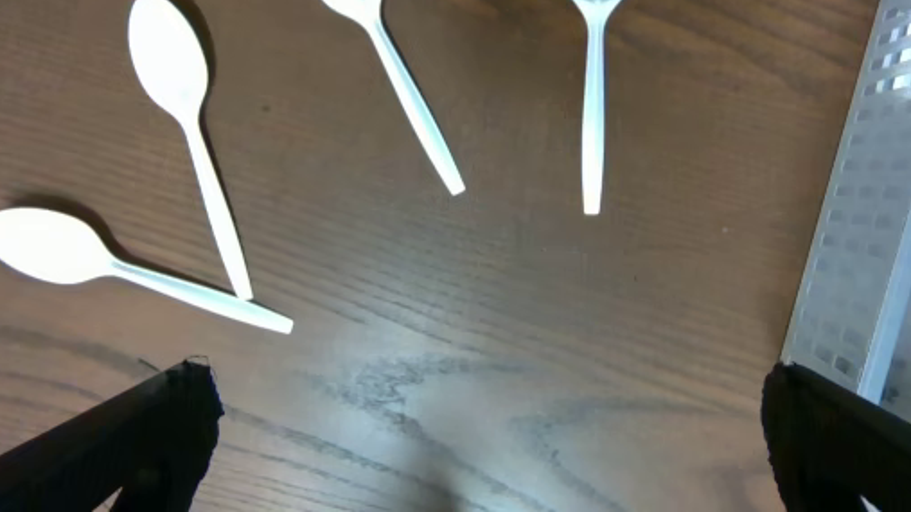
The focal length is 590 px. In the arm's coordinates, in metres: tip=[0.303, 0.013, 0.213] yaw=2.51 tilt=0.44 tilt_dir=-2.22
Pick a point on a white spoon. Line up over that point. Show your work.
White spoon: at (166, 51)
Going straight down, the gripper lands at: (478, 246)
Offset right in the picture ≈ -0.167 m
Offset up in the picture ≈ 0.102 m
Picture right, in the arm's axes = (cos(yaw), sin(yaw)) = (cos(2.51), sin(2.51)) = (-0.807, 0.590)
Picture up, in the arm's axes = (-sin(yaw), cos(yaw)) = (-0.590, -0.807)
Move = offset right · picture right + offset up · picture up = -0.167 · (-0.807, 0.590) + 0.102 · (-0.590, -0.807) = (0.075, -0.181) m
Goal = tip + move = (0.303, 0.013) + (0.075, -0.181) = (0.378, -0.168) m
Length of the move = √(0.075² + (-0.181)²) = 0.196 m
Lined up to begin with (within 0.02 m)? 0.196 ≥ 0.02, so no
